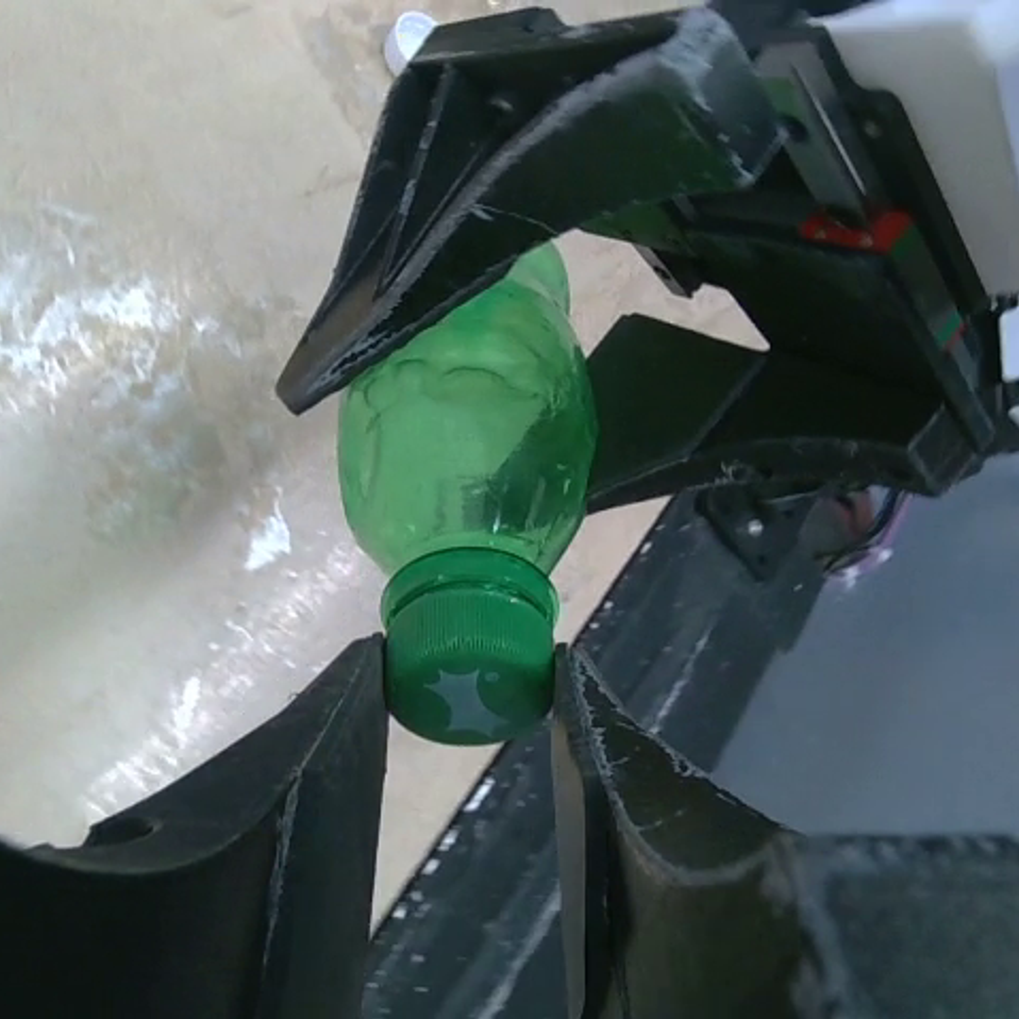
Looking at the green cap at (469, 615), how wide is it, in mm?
27 mm.
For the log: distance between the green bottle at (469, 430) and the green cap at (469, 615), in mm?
42 mm.
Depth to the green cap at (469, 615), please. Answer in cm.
13.5 cm.
